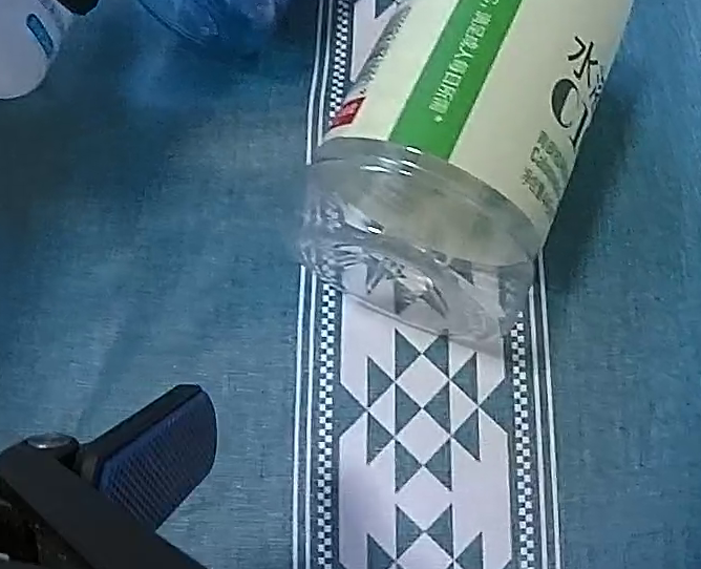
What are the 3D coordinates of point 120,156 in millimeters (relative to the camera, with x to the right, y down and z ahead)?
(-80, -42, 260)

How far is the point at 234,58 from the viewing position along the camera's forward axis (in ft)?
0.871

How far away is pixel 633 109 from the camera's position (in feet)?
0.759

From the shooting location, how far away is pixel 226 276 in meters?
0.237

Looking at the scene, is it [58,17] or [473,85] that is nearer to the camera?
[473,85]

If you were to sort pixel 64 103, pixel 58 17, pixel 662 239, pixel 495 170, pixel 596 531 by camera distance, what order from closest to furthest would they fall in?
pixel 495 170 < pixel 596 531 < pixel 662 239 < pixel 58 17 < pixel 64 103

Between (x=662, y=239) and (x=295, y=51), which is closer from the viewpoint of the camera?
(x=662, y=239)

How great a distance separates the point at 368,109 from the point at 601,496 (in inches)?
4.56

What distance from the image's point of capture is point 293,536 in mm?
208

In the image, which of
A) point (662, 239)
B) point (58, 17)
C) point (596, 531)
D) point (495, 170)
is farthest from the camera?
point (58, 17)

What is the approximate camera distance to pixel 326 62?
0.852 feet

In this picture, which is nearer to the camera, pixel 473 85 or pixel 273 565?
pixel 473 85

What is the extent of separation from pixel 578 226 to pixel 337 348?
0.258 ft

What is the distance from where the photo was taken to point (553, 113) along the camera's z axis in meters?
0.180

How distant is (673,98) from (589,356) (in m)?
0.090

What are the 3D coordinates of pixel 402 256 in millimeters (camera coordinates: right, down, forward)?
(15, -8, 228)

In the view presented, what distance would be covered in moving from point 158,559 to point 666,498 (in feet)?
0.519

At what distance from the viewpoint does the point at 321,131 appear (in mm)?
247

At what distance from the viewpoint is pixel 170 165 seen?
0.255 metres

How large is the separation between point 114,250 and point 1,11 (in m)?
0.091

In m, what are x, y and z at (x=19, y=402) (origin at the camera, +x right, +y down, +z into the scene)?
(-0.107, 0.039, 0.235)

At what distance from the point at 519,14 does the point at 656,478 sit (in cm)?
12.5

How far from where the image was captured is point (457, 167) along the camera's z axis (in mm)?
169
